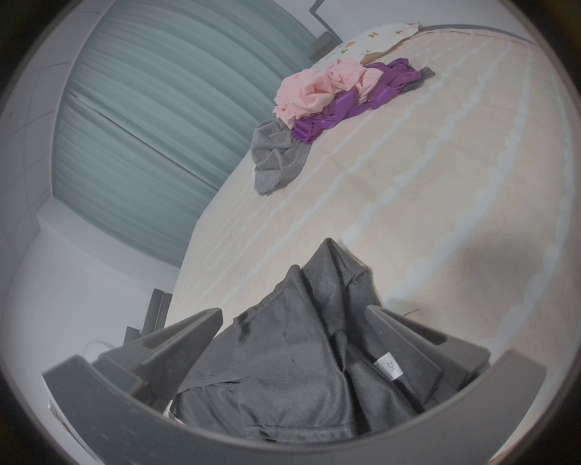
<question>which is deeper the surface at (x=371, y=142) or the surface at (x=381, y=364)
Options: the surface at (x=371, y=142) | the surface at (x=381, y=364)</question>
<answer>the surface at (x=371, y=142)</answer>
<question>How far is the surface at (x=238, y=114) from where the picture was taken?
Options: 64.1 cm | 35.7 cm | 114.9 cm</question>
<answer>114.9 cm</answer>
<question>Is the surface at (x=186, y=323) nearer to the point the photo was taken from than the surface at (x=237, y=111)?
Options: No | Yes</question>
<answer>Yes</answer>
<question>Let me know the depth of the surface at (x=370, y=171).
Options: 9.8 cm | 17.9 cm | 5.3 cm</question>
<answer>17.9 cm</answer>
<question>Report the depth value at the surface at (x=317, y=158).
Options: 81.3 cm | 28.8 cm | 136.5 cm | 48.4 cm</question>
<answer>28.8 cm</answer>
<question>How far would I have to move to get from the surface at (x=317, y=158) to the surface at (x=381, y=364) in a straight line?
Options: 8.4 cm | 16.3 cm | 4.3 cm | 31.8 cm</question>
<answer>31.8 cm</answer>
